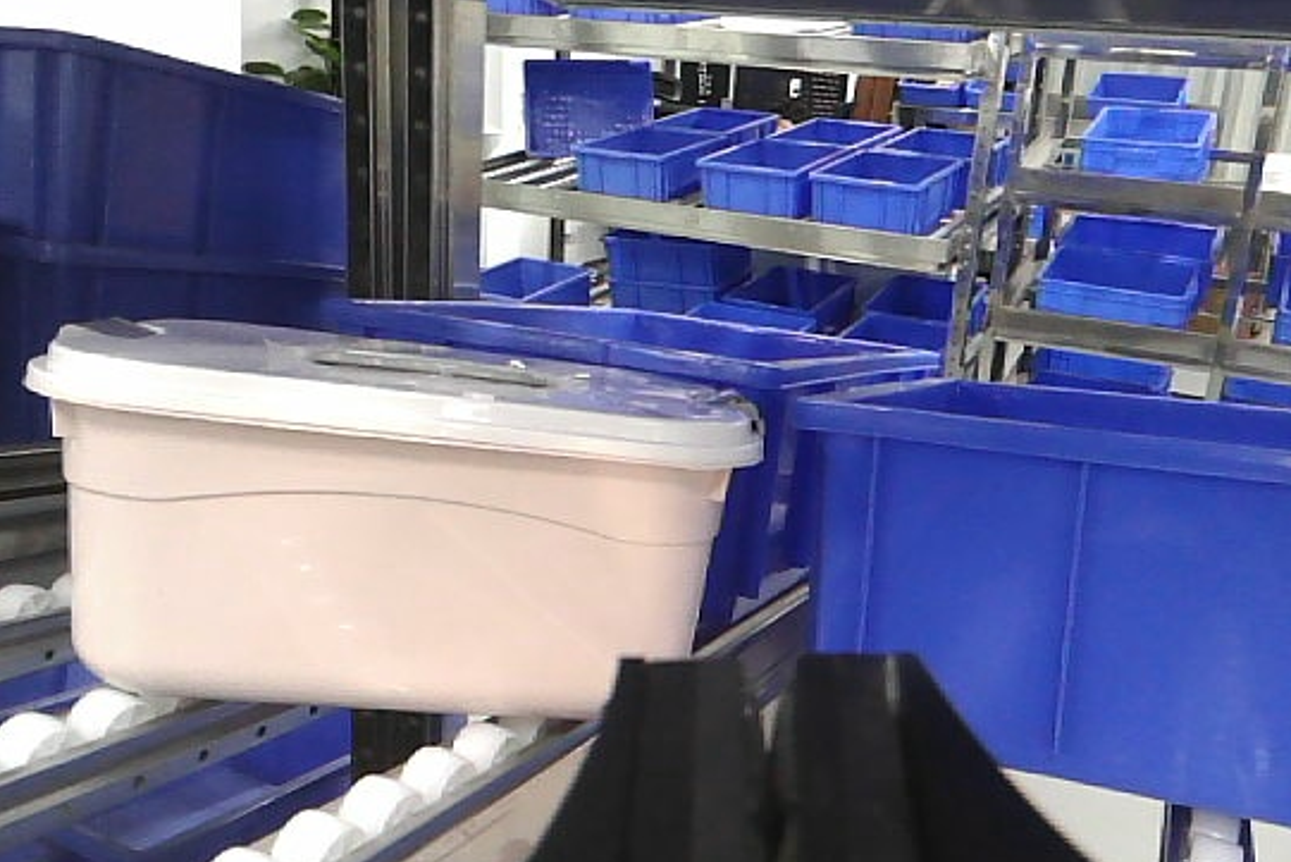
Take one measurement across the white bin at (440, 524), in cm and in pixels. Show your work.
True size: about 27.8 cm
Edges: (67, 500), (712, 543)
Size in pixels = sqrt((712 - 67)^2 + (543 - 500)^2) = 646 px
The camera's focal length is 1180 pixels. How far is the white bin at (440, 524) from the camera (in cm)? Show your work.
Distance from the camera = focal length * true size / size in pixels = 1180 * 27.8 / 646 = 50.8 cm
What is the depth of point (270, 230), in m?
0.923
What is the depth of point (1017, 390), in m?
0.798
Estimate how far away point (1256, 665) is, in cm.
54.1
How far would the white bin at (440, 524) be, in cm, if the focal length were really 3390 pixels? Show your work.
Distance from the camera = focal length * true size / size in pixels = 3390 * 27.8 / 646 = 145.9 cm
